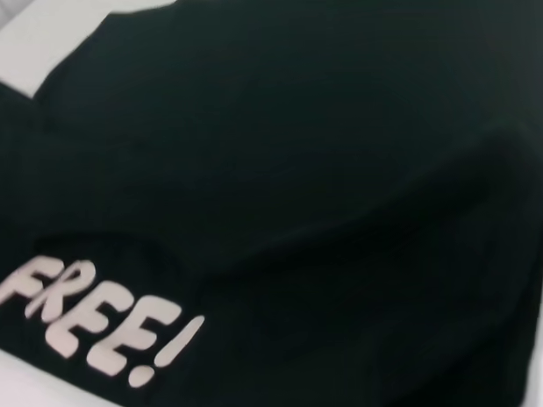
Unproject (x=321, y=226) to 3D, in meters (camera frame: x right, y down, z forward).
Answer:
(0.030, 0.014, 0.314)

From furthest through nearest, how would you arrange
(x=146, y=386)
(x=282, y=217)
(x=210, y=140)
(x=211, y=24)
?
1. (x=211, y=24)
2. (x=210, y=140)
3. (x=282, y=217)
4. (x=146, y=386)

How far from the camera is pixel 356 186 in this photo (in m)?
0.330

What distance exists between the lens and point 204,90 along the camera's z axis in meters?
0.477

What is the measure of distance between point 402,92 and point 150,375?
0.250 m

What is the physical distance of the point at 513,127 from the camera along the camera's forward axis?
312 millimetres

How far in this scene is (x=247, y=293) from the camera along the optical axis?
30.2 centimetres

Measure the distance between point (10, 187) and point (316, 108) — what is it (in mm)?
283

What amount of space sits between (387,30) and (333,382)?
299 mm

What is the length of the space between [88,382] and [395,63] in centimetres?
30.2

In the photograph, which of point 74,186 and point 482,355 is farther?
point 74,186

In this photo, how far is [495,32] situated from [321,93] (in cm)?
13.0

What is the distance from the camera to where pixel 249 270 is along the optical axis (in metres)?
0.311

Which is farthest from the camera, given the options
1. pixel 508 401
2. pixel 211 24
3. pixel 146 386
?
pixel 211 24

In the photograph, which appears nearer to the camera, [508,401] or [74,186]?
[508,401]

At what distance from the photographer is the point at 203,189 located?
382 mm

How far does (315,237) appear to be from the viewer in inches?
12.16

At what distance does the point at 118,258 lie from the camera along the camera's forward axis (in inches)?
14.18

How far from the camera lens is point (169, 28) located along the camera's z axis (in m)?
0.588

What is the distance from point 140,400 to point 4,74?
560mm

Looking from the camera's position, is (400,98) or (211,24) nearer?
(400,98)

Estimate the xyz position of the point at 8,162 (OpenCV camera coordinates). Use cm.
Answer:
(-25.0, -3.9, 51.2)

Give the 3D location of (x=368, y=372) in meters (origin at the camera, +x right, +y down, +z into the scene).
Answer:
(0.045, 0.078, 0.246)
